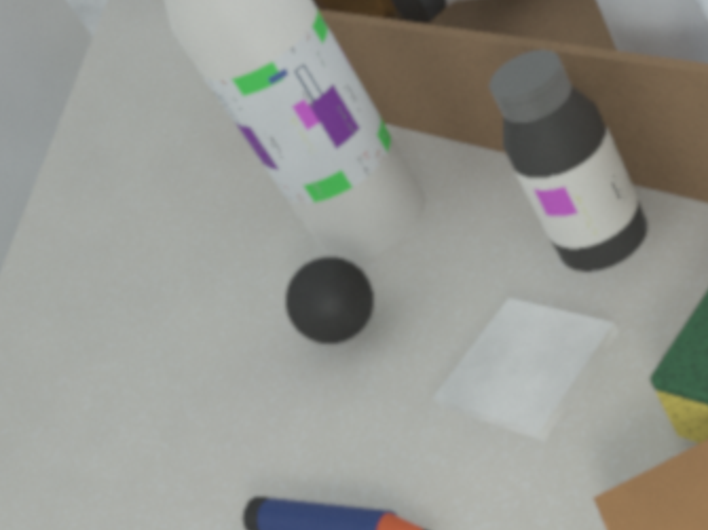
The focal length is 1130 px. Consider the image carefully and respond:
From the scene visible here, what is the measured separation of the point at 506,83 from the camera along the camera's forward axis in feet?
1.450

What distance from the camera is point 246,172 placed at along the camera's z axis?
2.274 feet

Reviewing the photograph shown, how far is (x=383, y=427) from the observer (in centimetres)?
47.3

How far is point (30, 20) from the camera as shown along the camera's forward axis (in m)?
1.095

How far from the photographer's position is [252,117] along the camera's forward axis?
521mm

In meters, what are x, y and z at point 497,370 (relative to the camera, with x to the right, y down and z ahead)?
(0.058, 0.043, 0.456)

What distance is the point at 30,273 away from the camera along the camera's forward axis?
72.7 centimetres

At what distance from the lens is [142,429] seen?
1.817ft

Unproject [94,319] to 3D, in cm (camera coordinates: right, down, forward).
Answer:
(-14.0, 3.0, 65.0)

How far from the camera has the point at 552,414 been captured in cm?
42.5

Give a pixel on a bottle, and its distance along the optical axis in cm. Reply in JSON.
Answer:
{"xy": [567, 163], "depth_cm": 44.3}
